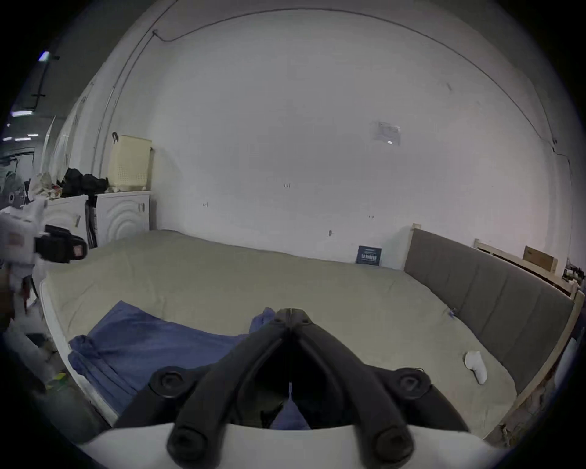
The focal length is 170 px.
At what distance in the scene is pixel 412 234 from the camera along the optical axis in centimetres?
104.7

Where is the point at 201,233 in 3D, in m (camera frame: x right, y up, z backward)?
(-0.764, 0.010, -1.319)

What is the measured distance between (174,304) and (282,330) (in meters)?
0.572

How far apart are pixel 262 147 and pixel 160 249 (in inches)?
38.24

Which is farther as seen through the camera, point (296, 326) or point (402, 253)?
point (402, 253)

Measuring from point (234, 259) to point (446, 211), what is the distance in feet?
5.268

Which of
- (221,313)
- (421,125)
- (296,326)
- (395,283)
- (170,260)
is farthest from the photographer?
(421,125)

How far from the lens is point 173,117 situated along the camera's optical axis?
1.167m

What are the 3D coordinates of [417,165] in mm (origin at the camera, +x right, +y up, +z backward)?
(935, 525, -1019)

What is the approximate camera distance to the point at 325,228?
46.99 inches

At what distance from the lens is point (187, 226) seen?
4.350 ft

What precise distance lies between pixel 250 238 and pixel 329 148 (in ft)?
2.820

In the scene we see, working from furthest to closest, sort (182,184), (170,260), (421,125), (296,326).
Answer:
1. (182,184)
2. (421,125)
3. (170,260)
4. (296,326)

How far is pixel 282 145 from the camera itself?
1124 mm

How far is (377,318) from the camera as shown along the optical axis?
541mm

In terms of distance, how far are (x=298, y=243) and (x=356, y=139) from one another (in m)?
0.857

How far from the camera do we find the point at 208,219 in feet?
4.223

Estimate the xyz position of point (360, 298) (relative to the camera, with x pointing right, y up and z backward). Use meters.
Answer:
(0.289, -0.272, -0.678)

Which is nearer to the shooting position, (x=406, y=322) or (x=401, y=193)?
(x=406, y=322)

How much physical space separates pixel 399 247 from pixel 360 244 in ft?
1.036

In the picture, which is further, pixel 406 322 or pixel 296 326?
pixel 406 322

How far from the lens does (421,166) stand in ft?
3.330

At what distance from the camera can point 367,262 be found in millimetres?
1197
